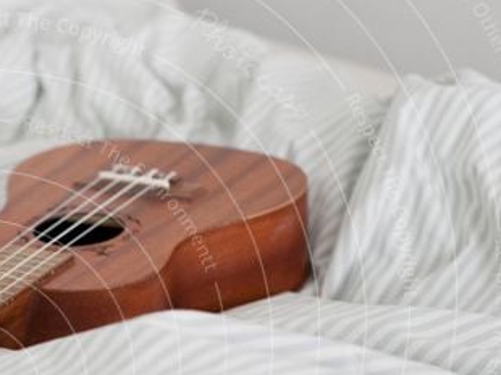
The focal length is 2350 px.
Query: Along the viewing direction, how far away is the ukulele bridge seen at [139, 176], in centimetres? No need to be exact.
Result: 149 centimetres
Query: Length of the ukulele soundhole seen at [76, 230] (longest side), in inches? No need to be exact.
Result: 2 inches
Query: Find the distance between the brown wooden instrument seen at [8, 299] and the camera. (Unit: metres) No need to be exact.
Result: 1.33 metres
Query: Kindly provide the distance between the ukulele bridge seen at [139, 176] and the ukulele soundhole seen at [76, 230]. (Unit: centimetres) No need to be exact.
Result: 8 centimetres
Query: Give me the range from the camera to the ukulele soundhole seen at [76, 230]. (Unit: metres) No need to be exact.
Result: 1.43 metres
